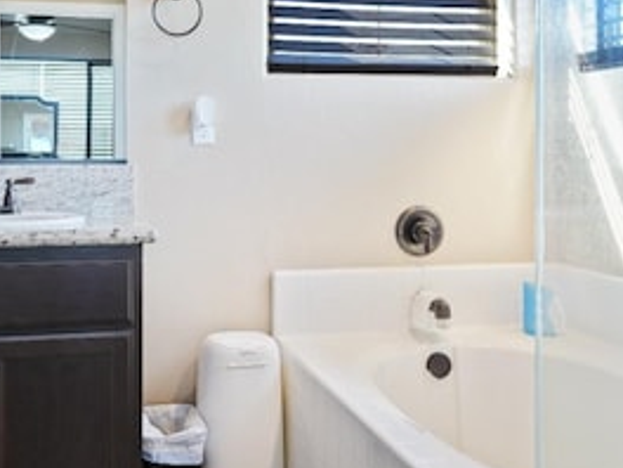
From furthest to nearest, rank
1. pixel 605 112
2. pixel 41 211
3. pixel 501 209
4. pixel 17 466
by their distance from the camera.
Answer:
pixel 501 209, pixel 41 211, pixel 17 466, pixel 605 112

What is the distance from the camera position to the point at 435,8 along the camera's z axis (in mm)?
2863

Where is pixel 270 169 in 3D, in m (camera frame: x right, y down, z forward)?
(-0.14, -0.21, 2.71)

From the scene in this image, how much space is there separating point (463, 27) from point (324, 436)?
148cm

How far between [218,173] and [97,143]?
39cm

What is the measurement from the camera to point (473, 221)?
2937 millimetres

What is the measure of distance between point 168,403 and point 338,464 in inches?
30.2

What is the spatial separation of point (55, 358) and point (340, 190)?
44.4 inches

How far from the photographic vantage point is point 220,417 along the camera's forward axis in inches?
97.4

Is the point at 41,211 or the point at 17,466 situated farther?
the point at 41,211

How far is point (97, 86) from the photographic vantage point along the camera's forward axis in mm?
2511

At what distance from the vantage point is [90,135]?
2.52m

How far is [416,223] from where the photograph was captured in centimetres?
286

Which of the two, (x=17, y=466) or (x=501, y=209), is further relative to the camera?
(x=501, y=209)

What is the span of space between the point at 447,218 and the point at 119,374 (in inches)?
51.2

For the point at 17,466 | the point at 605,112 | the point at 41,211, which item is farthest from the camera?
the point at 41,211

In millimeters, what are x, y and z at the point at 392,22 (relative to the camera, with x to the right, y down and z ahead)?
(273, -716, 2819)

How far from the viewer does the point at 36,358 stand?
79.5 inches

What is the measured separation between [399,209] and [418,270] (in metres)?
0.21

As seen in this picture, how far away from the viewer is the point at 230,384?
2467 mm

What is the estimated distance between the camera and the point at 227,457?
8.14ft

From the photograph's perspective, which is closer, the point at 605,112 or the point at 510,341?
the point at 605,112

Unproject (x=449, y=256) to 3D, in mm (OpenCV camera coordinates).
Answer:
(464, 69, 2921)
